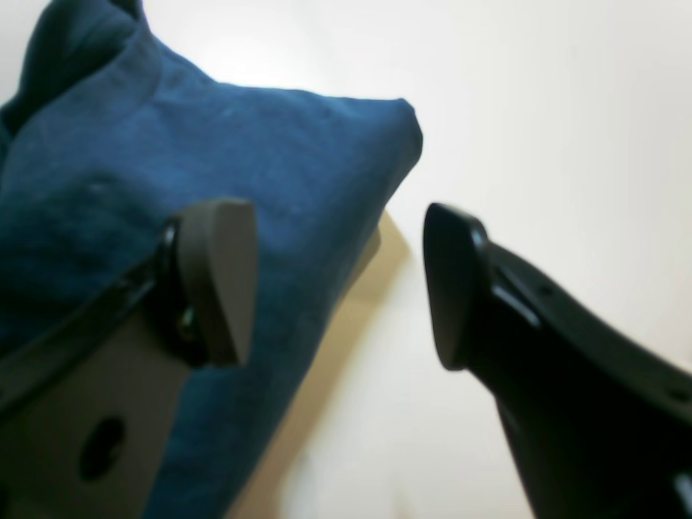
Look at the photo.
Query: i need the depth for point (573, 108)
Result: Point (573, 108) sits about 30.2 centimetres away.
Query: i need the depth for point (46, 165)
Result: Point (46, 165) sits about 13.2 centimetres away.
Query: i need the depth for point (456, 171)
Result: Point (456, 171) sits about 25.9 centimetres away.
